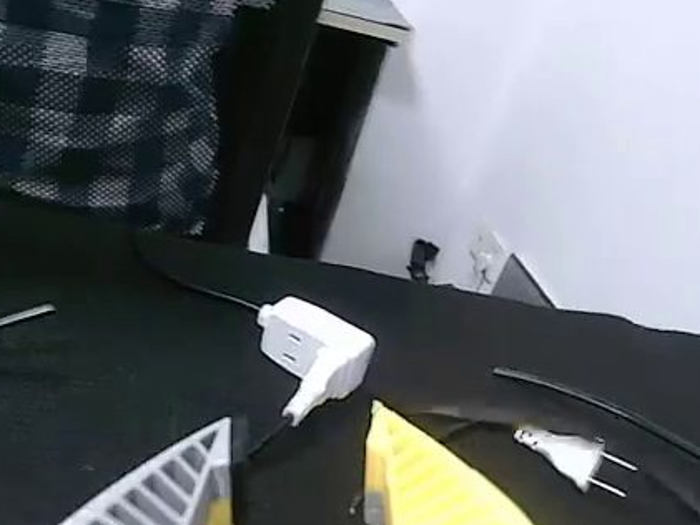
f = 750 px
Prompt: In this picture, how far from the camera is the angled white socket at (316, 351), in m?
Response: It's about 0.33 m away.

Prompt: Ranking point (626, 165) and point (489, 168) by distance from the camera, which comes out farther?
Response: I think point (489, 168).

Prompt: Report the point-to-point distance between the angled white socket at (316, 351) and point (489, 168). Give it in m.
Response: 1.37 m

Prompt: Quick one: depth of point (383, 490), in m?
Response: Approximately 0.11 m.

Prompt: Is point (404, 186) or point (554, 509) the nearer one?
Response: Point (554, 509) sits closer.

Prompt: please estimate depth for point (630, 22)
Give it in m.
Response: Approximately 1.28 m.

